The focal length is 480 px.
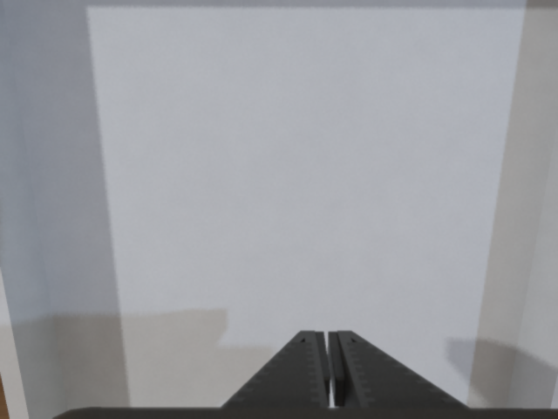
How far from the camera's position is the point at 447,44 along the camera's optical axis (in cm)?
15.7

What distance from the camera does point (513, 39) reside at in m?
0.156

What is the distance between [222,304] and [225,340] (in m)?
0.016

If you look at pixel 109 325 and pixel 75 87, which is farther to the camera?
pixel 109 325

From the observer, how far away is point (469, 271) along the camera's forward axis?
0.596 ft

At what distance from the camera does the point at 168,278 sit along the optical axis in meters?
0.182

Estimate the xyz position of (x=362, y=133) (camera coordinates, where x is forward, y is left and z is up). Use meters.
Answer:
(0.165, -0.029, 0.026)

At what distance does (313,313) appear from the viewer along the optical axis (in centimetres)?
18.7

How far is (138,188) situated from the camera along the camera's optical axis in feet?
0.562

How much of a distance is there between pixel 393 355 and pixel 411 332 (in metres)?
0.012

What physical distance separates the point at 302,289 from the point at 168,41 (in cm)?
10.0

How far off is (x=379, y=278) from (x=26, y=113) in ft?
0.452

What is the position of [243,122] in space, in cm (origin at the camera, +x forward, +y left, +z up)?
(16.4, 1.2, 2.9)

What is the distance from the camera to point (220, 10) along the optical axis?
6.04 inches

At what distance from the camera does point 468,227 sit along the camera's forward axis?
17.6cm

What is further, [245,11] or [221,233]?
[221,233]
